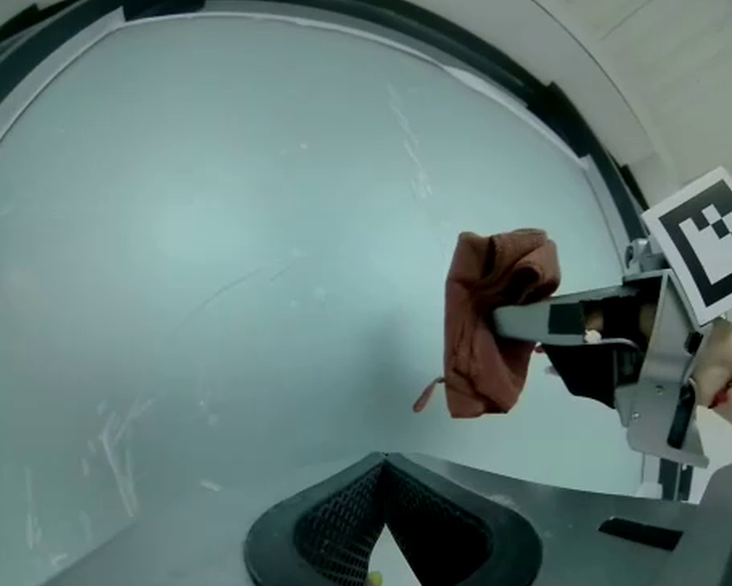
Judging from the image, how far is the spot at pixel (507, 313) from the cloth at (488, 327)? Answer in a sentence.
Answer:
The vector from the spot at pixel (507, 313) to the cloth at (488, 327) has a length of 2.0 centimetres.
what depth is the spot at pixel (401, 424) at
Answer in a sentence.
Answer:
From the viewpoint of this photo, the spot at pixel (401, 424) is 20.8 centimetres away.
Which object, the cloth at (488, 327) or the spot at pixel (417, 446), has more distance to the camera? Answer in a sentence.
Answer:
For the cloth at (488, 327) versus the spot at pixel (417, 446), the deeper object is the spot at pixel (417, 446).
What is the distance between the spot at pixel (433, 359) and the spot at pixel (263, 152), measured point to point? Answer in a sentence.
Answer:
Measured point to point, the spot at pixel (433, 359) and the spot at pixel (263, 152) are 30.6 centimetres apart.
